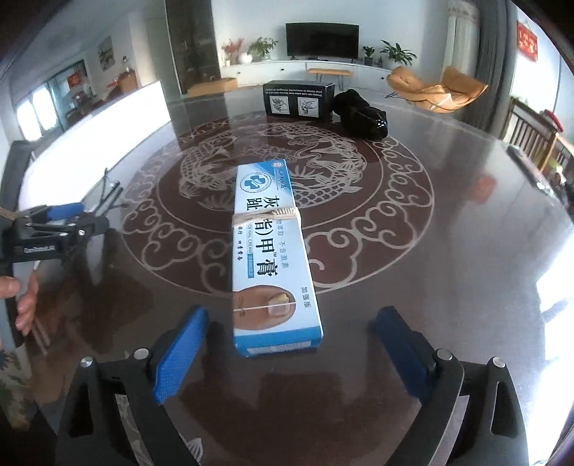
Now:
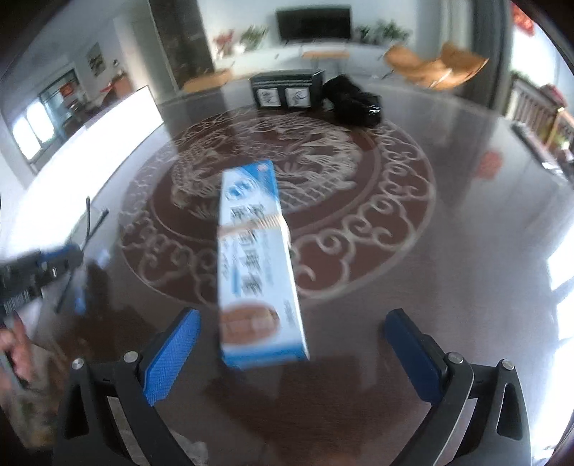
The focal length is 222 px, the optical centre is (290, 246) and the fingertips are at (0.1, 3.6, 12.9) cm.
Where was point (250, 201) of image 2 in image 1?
[265, 194]
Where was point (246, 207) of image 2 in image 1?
[262, 199]
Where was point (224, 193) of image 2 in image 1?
[239, 185]
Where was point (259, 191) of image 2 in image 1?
[275, 185]
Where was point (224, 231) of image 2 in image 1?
[239, 219]
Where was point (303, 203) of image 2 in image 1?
[313, 202]
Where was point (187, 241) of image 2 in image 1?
[195, 230]
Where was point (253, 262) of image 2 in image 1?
[269, 250]
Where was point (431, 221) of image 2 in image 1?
[431, 228]
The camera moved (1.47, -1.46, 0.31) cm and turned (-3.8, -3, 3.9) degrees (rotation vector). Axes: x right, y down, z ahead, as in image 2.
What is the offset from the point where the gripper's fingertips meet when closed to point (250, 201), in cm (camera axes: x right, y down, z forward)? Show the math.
In image 1: (265, 194)
Lens distortion: small
Without the rotation = (265, 194) rotated by (3.8, 3, -3.9) degrees = (272, 180)
Shift in x = 272 − 250 = 22 px
Pixels from centre = 272 − 290 = -18 px
Depth = (focal length × move right − pixels from centre × move ahead) / shift = (222 × 1.47 − (-18) × 0.31) / 22 = (326.34 − (-5.58)) / 22 = 331.92 / 22 = 15.1 cm
Right of the camera ≈ -2.8 cm
Down from the camera ≈ -3.2 cm
From the fingertips = (right, down, depth) − fingertips = (-2.8, -3.2, 15.1) − (0.1, 3.6, 12.9) = (-2.9, -6.8, 2.2) cm
Between the fingers? no
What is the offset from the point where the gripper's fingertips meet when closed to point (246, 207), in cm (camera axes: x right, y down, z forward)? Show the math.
In image 1: (262, 199)
Lens distortion: small
Without the rotation = (262, 199) rotated by (3.8, 3, -3.9) degrees = (270, 185)
Shift in x = 270 − 246 = 24 px
Pixels from centre = 270 − 290 = -20 px
Depth = (focal length × move right − pixels from centre × move ahead) / shift = (222 × 1.47 − (-20) × 0.31) / 24 = (326.34 − (-6.2)) / 24 = 332.54 / 24 = 13.9 cm
Right of the camera = (x − centre x) × depth / focal length = (246 − 290) × 13.9 / 222 = -2.8 cm
Down from the camera = (y − centre y) × depth / focal length = (207 − 246) × 13.9 / 222 = -2.4 cm
From the fingertips = (right, down, depth) − fingertips = (-2.8, -2.4, 13.9) − (0.1, 3.6, 12.9) = (-2.9, -6.0, 1.0) cm
Between the fingers? no
